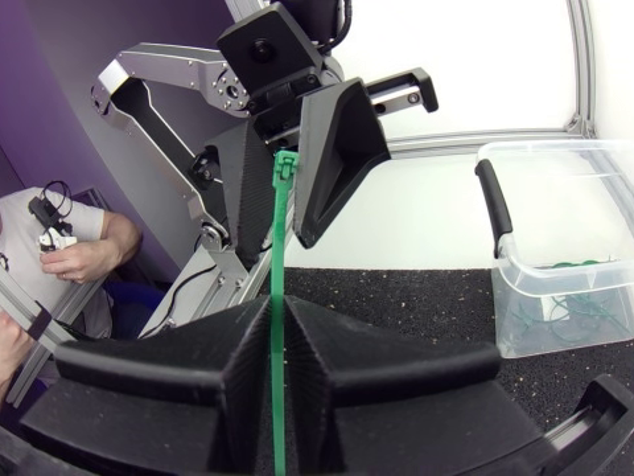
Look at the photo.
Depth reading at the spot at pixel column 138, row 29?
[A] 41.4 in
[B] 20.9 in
A

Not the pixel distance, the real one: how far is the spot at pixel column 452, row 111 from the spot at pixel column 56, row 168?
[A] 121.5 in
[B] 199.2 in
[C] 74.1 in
C

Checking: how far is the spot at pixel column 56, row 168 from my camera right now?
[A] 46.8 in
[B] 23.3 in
A

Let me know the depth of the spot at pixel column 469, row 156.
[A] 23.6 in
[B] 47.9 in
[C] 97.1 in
A

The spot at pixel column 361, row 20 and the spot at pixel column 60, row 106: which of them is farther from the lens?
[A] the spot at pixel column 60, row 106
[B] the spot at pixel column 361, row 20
A

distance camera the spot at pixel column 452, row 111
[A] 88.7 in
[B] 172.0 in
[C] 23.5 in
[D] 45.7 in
C

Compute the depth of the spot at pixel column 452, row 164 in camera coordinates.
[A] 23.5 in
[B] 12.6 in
A

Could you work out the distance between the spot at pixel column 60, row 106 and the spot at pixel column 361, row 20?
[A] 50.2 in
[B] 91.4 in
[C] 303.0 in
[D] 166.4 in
A

